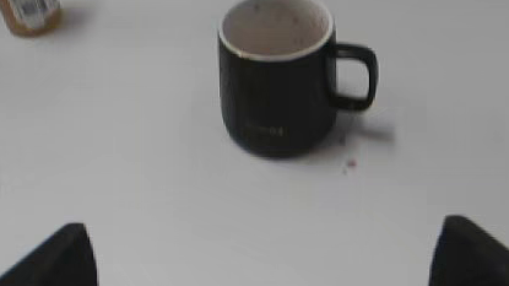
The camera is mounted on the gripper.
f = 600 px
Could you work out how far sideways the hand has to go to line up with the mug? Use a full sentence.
The TCP must translate sideways to align with the mug, by 1.0 centimetres right.
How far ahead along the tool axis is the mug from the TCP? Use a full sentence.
The fingertips would come level with the mug after a forward move of 27.4 centimetres.
